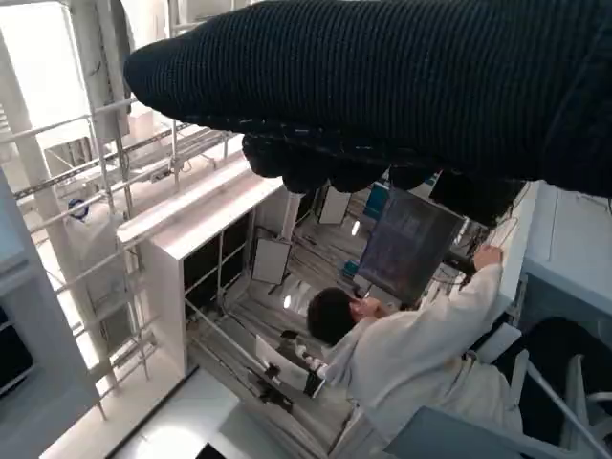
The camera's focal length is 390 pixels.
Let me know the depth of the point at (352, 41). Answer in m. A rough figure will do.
0.06 m
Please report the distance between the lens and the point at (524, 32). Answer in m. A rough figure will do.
0.05 m
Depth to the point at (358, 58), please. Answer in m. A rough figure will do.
0.06 m
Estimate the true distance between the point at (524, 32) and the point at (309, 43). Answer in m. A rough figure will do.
0.03 m
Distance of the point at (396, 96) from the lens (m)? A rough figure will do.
0.06 m
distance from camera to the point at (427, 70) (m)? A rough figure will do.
0.06 m
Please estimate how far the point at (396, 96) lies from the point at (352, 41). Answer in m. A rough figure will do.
0.01 m
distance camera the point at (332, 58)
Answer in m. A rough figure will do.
0.06 m
